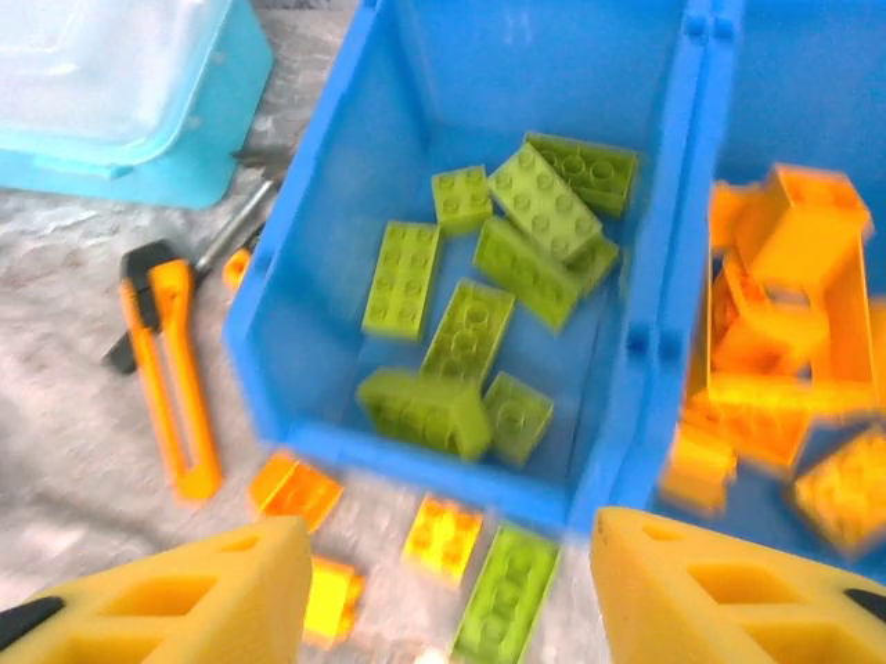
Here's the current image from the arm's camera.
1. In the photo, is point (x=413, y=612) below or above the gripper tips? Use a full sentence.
In the photo, point (x=413, y=612) is below the gripper tips.
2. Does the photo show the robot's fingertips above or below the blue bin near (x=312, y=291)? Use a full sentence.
In the photo, the robot's fingertips are below the blue bin near (x=312, y=291).
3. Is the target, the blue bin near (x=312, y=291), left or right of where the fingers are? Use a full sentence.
Relative to the end effector, the blue bin near (x=312, y=291) falls on the left.
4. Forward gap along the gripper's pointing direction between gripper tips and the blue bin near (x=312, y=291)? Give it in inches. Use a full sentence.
Depth-wise, along the approach, the blue bin near (x=312, y=291) lies in front of the fingers by 6.1 inches.
